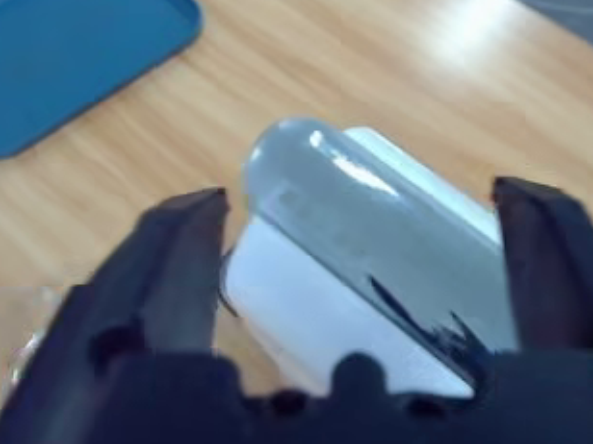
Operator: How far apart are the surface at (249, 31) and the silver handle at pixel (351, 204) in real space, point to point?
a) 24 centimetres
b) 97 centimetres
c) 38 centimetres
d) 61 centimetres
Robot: c
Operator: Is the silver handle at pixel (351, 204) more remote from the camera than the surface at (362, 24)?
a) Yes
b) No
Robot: b
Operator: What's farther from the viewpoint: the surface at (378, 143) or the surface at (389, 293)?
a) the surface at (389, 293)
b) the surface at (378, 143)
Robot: b
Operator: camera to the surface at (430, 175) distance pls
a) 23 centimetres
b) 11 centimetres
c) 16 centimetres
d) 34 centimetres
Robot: a
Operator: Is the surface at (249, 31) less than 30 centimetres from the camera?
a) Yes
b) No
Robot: b
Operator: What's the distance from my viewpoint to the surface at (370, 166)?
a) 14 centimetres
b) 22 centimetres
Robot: b
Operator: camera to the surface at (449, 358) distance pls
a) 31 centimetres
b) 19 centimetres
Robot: b
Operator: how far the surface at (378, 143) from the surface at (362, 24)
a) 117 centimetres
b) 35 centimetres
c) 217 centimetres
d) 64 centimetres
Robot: b
